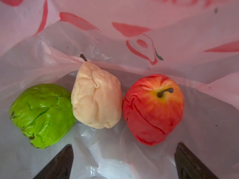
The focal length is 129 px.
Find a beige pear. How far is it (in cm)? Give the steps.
Location: (96, 96)
Opposite edges: (72, 89), (122, 103)
Span in pixels = √((122 − 72)² + (103 − 89)²) = 52 px
Actual span ≈ 6.2 cm
Distance = focal length × actual span ÷ span in pixels = 129 × 6.2 ÷ 52 = 15.4 cm
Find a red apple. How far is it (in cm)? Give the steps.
Location: (153, 108)
Opposite edges: (130, 131), (175, 82)
Span in pixels = √((175 − 130)² + (131 − 82)²) = 67 px
Actual span ≈ 7.4 cm
Distance = focal length × actual span ÷ span in pixels = 129 × 7.4 ÷ 67 = 14.2 cm
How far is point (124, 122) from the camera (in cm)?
18.3
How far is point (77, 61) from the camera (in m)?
0.231
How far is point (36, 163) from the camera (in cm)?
17.9
